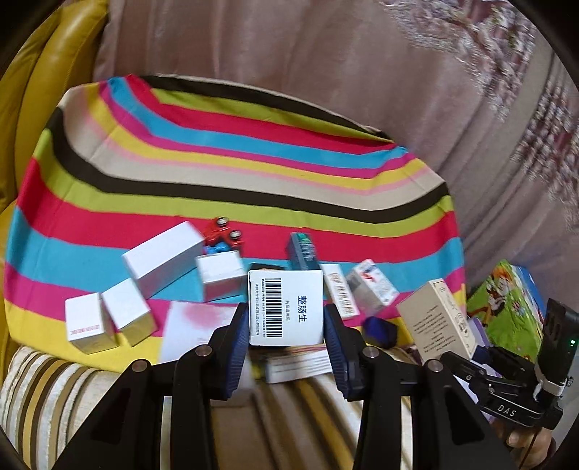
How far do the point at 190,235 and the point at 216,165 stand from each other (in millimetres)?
247

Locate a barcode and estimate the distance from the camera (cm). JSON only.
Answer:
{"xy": [274, 308], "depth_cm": 10.4}

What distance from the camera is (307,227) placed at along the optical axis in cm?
36.5

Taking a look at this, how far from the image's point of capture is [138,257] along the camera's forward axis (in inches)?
7.12

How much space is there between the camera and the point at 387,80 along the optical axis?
0.471 meters

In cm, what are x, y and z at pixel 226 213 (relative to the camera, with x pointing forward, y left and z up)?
(32.3, 8.9, 5.4)

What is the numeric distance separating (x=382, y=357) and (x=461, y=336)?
0.514ft

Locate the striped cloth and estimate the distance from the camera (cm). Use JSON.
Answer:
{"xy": [235, 181], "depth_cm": 39.0}

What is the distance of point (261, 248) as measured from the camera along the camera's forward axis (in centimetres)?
30.1

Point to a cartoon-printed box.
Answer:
[507,297]

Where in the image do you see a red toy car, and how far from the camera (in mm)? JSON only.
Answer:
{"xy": [223, 233], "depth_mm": 251}

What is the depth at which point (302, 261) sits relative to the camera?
26.7cm

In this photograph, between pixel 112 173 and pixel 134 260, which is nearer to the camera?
pixel 134 260

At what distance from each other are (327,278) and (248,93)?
51.1cm

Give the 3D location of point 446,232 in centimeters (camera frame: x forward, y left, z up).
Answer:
(39.9, -35.3, 3.9)

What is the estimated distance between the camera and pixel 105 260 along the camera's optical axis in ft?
0.665

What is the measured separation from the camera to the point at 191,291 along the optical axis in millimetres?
224

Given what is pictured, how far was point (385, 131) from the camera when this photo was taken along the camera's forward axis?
2.029ft

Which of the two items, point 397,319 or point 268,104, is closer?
point 397,319

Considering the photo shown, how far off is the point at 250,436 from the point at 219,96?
64.7cm

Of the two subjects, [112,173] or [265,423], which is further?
[112,173]
